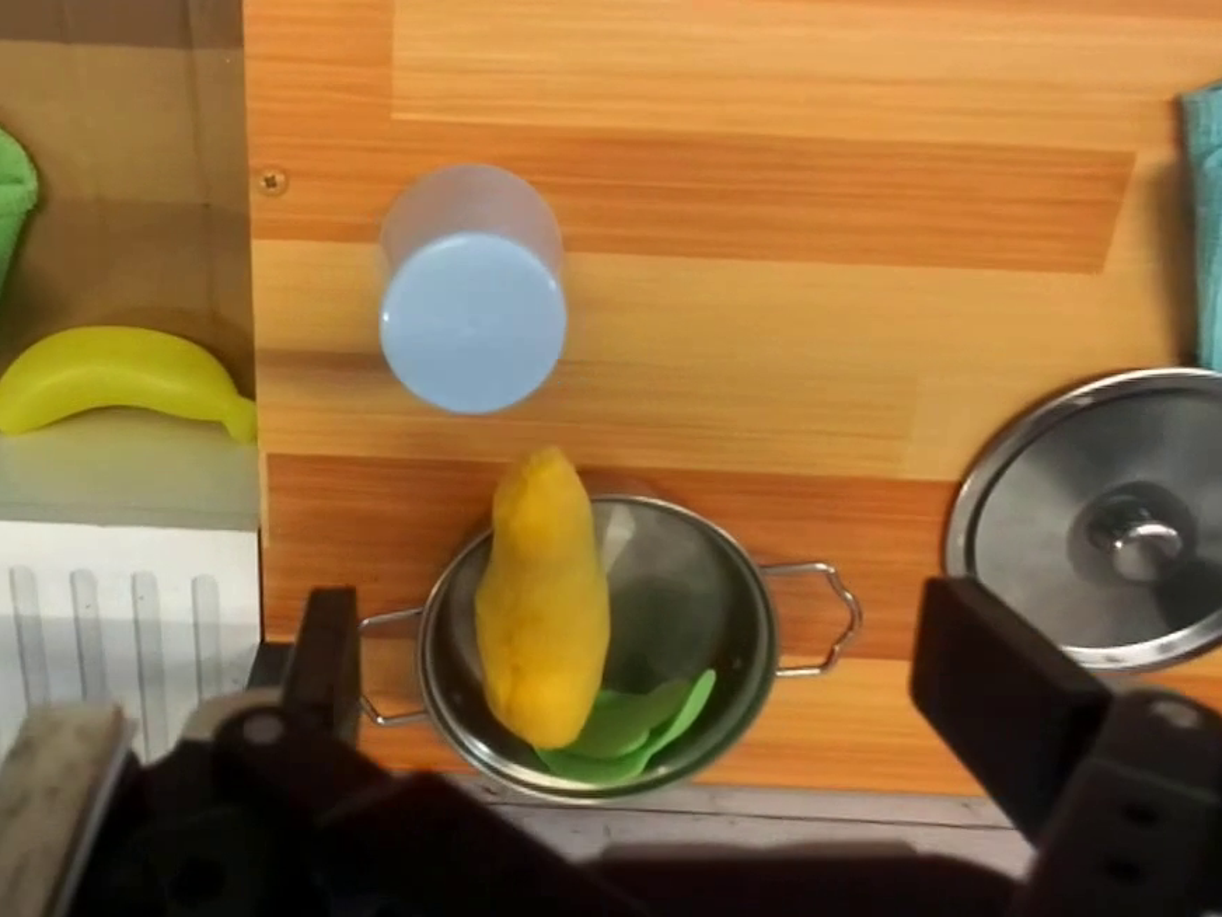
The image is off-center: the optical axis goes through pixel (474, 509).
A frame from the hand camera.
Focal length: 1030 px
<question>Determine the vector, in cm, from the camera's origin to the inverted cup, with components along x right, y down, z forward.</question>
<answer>[0.1, -3.7, 20.9]</answer>
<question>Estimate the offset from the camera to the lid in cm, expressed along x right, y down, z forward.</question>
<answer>[18.7, -0.8, 28.5]</answer>
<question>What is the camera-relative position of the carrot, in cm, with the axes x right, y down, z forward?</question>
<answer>[1.8, 2.3, 24.2]</answer>
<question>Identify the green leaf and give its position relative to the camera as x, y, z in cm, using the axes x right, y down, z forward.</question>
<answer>[4.4, 6.3, 28.0]</answer>
